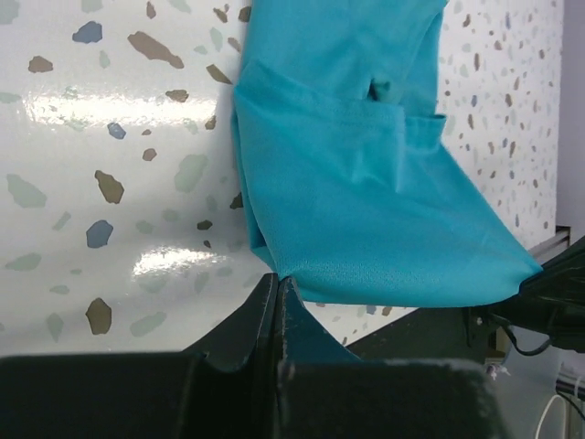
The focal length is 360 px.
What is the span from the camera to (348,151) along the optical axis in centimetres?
26.6

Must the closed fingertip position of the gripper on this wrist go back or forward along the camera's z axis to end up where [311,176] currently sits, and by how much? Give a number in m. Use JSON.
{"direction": "forward", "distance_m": 0.079}

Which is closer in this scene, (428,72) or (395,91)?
(395,91)

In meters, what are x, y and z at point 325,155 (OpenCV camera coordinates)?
(0.020, -0.048, 0.256)

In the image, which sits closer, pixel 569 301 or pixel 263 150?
pixel 263 150

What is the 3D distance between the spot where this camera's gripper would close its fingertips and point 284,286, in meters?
0.026

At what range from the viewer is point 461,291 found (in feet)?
0.757

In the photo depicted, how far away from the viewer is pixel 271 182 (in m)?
0.208

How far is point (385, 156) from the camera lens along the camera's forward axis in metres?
0.277

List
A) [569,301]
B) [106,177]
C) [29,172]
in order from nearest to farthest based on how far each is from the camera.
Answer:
1. [29,172]
2. [106,177]
3. [569,301]

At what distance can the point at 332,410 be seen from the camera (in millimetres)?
30

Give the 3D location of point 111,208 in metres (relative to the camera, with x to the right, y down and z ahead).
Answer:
(-0.102, -0.008, 0.193)

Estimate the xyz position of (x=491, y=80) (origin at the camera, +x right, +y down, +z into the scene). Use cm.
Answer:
(24.3, -17.8, 44.5)

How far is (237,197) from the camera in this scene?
0.787 ft

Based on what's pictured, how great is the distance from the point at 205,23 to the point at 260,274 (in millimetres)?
167

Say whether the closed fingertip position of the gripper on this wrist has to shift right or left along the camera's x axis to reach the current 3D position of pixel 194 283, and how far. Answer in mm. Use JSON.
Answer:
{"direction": "left", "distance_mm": 58}

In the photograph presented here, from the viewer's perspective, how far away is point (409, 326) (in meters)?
0.373

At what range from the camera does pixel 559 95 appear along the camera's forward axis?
59.8 cm

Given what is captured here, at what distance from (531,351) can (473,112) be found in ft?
1.157

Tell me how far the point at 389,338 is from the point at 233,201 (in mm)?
220

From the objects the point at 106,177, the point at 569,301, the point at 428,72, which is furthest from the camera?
the point at 428,72

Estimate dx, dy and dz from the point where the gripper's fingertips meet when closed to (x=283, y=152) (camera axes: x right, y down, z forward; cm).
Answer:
(-0.1, -6.8, 7.6)

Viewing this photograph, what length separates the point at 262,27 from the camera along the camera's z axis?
23.3 centimetres

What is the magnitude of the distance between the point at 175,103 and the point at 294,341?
17.8 cm

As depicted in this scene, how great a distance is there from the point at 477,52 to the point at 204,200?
384mm

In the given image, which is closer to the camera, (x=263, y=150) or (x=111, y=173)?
(x=111, y=173)

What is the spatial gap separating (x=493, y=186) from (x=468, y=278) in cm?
29.1
